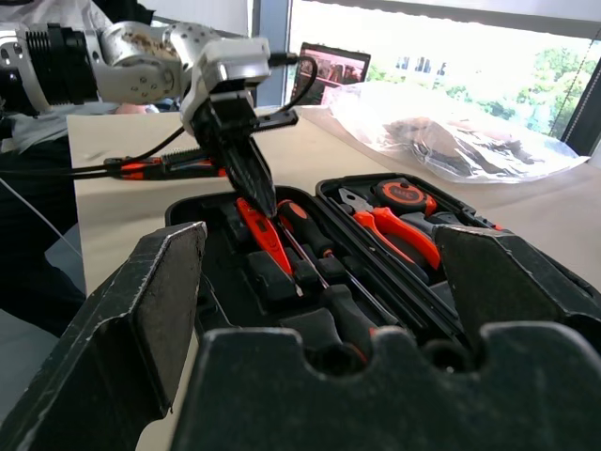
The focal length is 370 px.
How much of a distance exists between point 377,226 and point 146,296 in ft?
1.03

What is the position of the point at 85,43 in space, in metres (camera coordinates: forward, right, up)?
(0.281, -0.160, 0.138)

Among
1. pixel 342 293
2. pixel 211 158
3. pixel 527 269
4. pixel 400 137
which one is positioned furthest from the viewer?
pixel 400 137

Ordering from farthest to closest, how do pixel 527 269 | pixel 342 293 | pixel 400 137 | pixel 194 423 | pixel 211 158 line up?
1. pixel 400 137
2. pixel 211 158
3. pixel 342 293
4. pixel 527 269
5. pixel 194 423

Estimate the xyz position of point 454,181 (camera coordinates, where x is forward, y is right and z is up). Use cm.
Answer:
(50.1, 21.7, 5.8)

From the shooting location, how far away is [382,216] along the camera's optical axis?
35.6cm

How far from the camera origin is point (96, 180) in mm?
394

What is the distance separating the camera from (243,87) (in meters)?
0.28

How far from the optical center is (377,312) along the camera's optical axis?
25.8cm

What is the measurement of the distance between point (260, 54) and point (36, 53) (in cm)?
16.7

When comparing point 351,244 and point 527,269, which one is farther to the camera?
point 351,244

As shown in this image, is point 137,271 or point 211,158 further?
point 211,158

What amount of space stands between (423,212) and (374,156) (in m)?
0.21

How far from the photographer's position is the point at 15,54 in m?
0.27

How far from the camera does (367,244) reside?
309mm

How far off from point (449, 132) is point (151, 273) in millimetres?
531

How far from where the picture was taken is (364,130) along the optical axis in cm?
61.0

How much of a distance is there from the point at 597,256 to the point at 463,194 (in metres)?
0.16

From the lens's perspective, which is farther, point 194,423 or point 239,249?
point 239,249

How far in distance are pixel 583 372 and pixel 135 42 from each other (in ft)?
1.09

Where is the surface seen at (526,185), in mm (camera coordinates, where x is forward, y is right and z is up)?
(541, 340, 57)

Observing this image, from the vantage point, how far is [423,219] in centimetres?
36.7

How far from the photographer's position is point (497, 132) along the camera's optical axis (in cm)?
59.2
